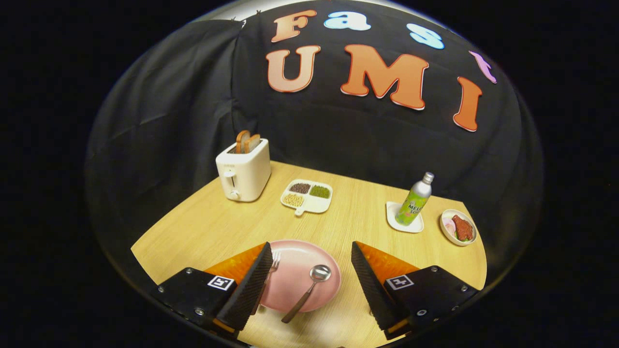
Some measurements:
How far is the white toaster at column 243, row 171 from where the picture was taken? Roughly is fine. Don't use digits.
forty-two centimetres
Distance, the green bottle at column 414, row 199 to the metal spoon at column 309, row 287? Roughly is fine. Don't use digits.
thirty-seven centimetres
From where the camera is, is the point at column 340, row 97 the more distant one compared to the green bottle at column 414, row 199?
yes
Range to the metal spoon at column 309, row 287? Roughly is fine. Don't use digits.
twenty-five centimetres
